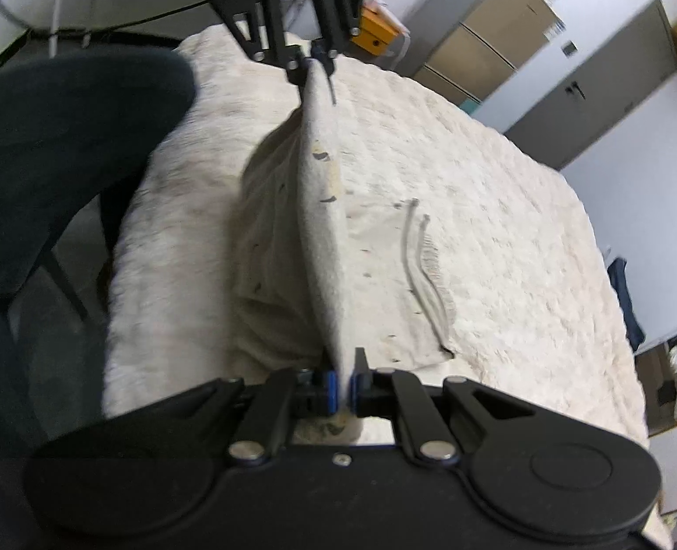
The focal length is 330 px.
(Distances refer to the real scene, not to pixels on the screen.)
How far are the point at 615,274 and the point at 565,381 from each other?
1.80m

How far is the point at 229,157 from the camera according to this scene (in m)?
0.41

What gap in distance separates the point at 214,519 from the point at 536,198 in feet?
4.00

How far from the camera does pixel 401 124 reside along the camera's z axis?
2.344ft

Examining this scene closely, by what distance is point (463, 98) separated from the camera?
132.7 centimetres

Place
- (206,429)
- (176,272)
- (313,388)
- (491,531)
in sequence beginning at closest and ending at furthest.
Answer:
(491,531) → (206,429) → (313,388) → (176,272)

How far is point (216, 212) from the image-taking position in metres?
0.36

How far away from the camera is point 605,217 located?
76.70 inches

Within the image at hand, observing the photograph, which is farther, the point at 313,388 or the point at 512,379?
the point at 512,379

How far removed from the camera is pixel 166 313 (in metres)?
0.29

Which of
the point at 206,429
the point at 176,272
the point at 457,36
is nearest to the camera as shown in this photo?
the point at 206,429

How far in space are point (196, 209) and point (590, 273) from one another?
4.276ft

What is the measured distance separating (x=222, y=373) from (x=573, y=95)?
2785 mm

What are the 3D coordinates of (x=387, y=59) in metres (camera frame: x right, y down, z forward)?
(0.203, -0.921, 1.163)

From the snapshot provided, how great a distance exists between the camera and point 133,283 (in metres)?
0.29

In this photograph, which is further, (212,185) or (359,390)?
(212,185)

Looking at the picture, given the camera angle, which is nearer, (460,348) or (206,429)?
(206,429)

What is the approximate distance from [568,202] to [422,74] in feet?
2.79

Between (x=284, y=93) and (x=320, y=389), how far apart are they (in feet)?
1.95

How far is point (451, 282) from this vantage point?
537 millimetres

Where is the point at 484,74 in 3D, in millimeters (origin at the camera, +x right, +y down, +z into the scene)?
(664, -937, 1198)

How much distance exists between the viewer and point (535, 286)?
0.70 meters

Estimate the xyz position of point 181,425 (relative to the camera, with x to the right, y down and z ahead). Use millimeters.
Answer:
(-35, 33, 61)
